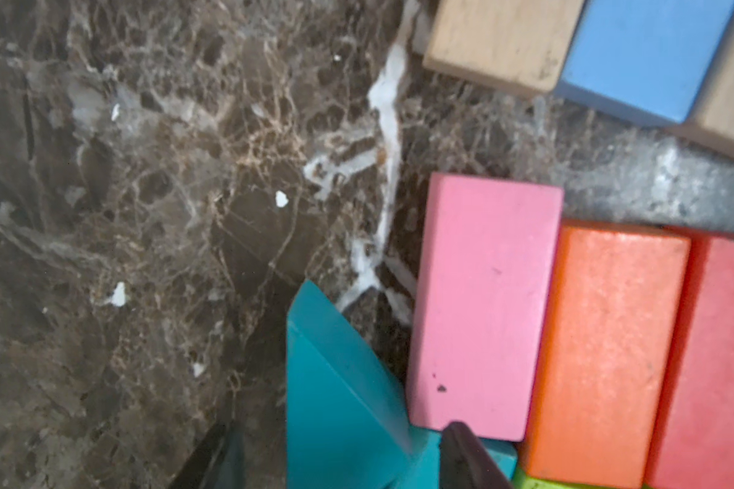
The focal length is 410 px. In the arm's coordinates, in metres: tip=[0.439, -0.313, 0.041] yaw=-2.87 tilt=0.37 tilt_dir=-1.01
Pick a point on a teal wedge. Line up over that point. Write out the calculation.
Teal wedge: at (341, 384)
Spot straight below the gripper: (338, 443)
Error right in the image ≈ 0.001 m
Error up in the image ≈ 0.015 m
Image right, in the arm's axes = (cos(yaw), sin(yaw)) = (cos(-2.87), sin(-2.87)) = (-0.963, -0.268)
Image up, in the arm's axes = (-sin(yaw), cos(yaw)) = (0.268, -0.963)
Move = error right × image right + error up × image up = 0.001 × (-0.963, -0.268) + 0.015 × (0.268, -0.963) = (0.003, -0.015) m
Goal = tip + move = (0.439, -0.313) + (0.003, -0.015) = (0.442, -0.328) m
Length of the move = √(0.003² + (-0.015)²) = 0.015 m
Lined up to begin with (within 0.02 m)? 0.015 < 0.02, so yes
